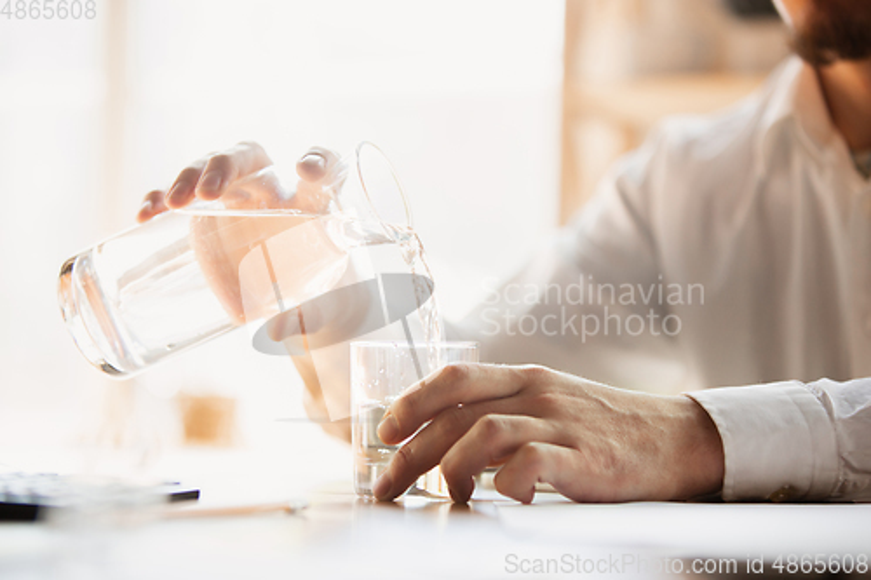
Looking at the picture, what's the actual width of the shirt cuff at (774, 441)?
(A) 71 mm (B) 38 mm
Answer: A
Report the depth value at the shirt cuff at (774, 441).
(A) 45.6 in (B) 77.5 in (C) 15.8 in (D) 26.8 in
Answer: D
